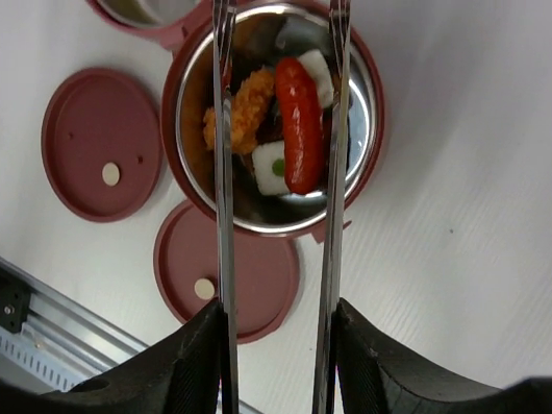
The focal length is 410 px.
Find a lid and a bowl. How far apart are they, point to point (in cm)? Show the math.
Lid: at (100, 130), depth ≈ 39.0 cm
Bowl: at (274, 30), depth ≈ 25.6 cm
Gap in the image plane ≈ 17.2 cm
Depth gap = 39.0 − 25.6 = 13.4 cm
Total distance = √(gap in the image plane² + depth gap²) = √(17.2² + 13.4²) = 21.8 cm
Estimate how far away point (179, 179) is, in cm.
27.5
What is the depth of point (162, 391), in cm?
7.1
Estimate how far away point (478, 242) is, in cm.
30.8
